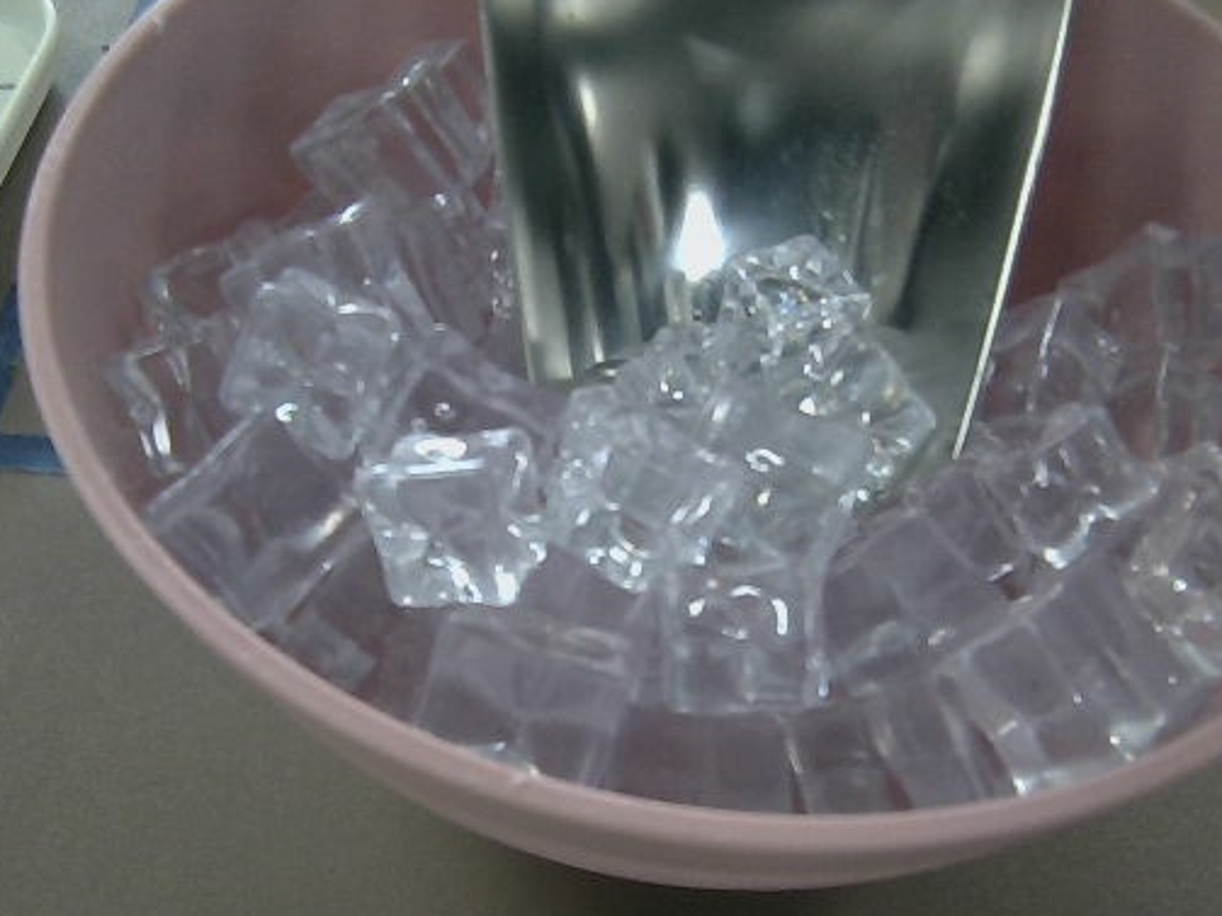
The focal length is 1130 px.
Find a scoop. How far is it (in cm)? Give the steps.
Pixel: (681, 132)
Endpoints: (511, 221), (1021, 221)
Apparent span = 1021 - 511 = 510 px
Actual span ≈ 8.6 cm
Distance from the camera = focal length · actual span / apparent span = 1130 · 8.6 / 510 = 19.1 cm
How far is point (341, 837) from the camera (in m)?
0.210
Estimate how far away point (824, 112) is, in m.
0.190
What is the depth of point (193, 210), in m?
0.183
